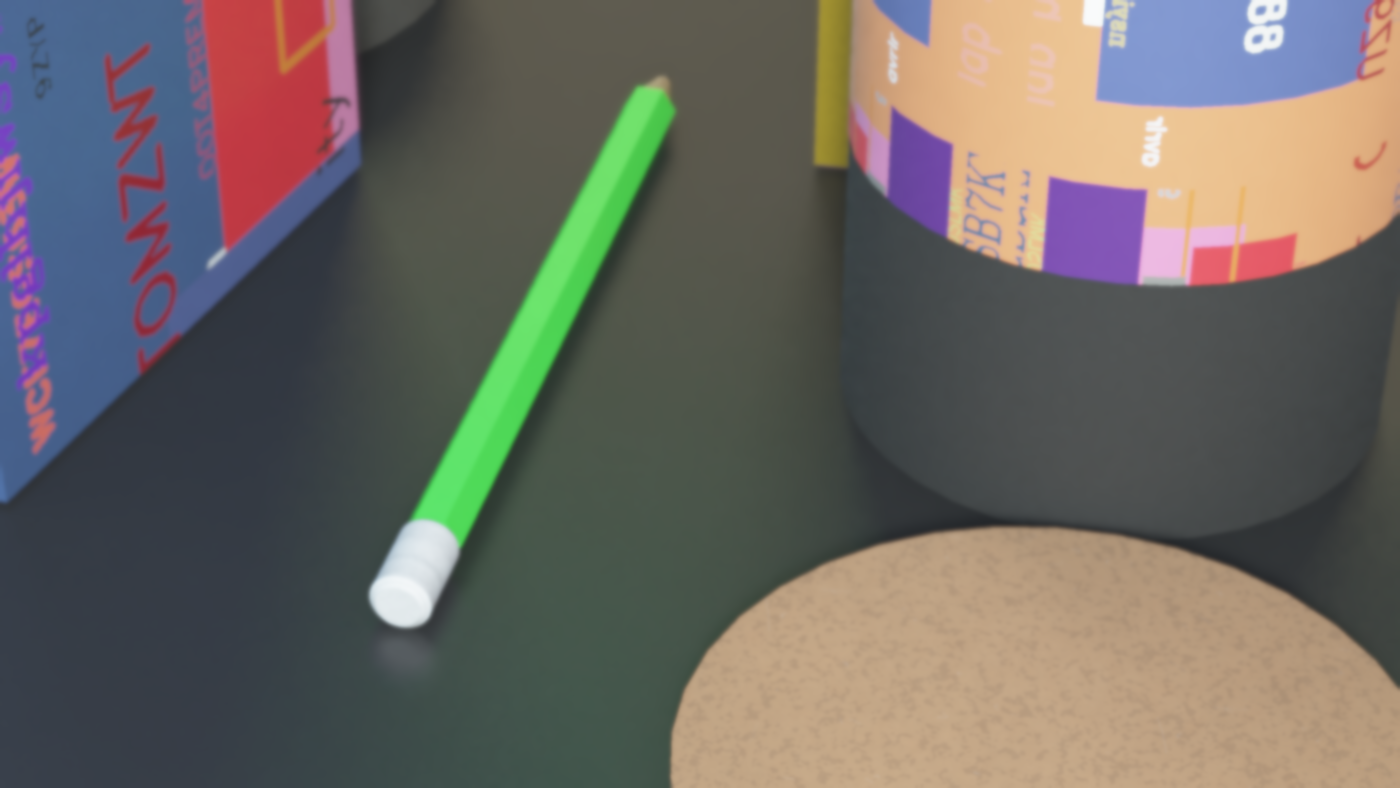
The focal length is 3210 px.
depth at the pencil at x=519, y=366	17.4 inches
point x=127, y=96 camera range	16.9 inches
direct distance point x=423, y=560–the pencil at x=519, y=366	1.8 inches
depth at point x=113, y=110	16.8 inches
measured depth of point x=423, y=560	15.9 inches
